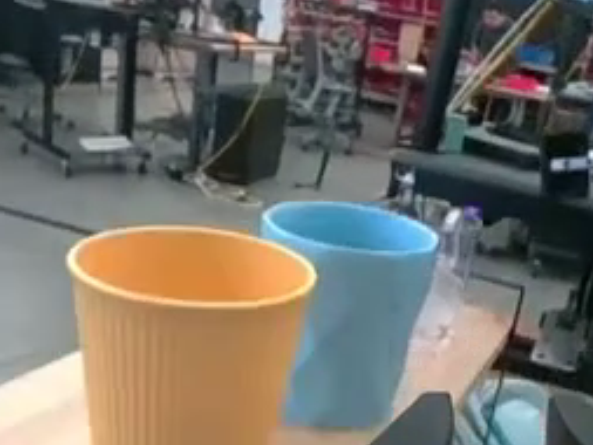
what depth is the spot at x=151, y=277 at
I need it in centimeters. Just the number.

29.4

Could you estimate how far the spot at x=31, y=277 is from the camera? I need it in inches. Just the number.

128.2

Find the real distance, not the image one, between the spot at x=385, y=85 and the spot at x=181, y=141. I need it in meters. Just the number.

1.592

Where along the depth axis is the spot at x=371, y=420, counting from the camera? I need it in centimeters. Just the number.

37.8

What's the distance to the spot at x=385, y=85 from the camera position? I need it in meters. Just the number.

5.931

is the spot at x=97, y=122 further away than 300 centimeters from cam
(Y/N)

Y

